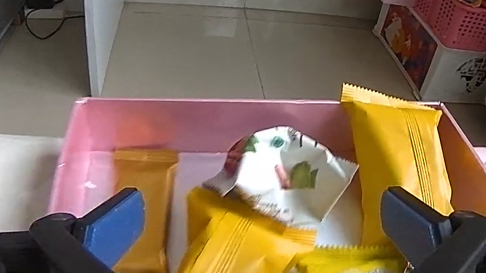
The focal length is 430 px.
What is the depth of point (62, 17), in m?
0.941
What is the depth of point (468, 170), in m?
0.252
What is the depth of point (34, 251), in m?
0.082
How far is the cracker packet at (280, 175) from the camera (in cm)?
23.2
